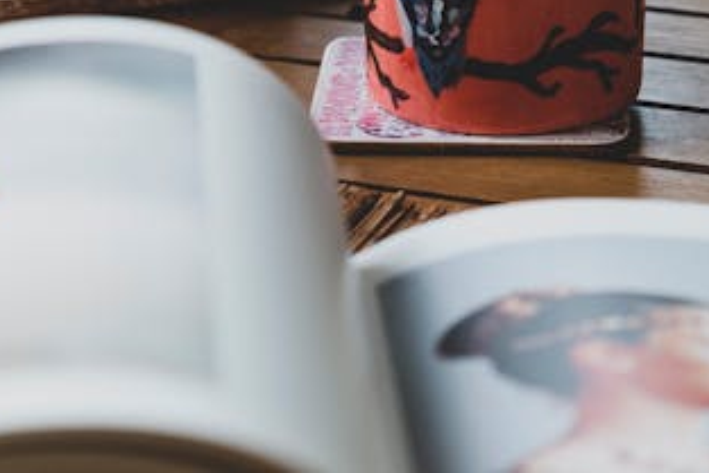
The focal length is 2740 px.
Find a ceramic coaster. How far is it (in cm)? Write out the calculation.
Position in the image: (393, 132)
Edges: (313, 98), (626, 136)
Apparent size = √((626 − 313)² + (136 − 98)²) = 315 px
Real size ≈ 9.2 cm
Distance from the camera = focal length × real size / apparent size = 2740 × 9.2 / 315 = 80.0 cm
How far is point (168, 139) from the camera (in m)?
0.633
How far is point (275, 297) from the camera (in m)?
0.585
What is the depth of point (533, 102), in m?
0.778
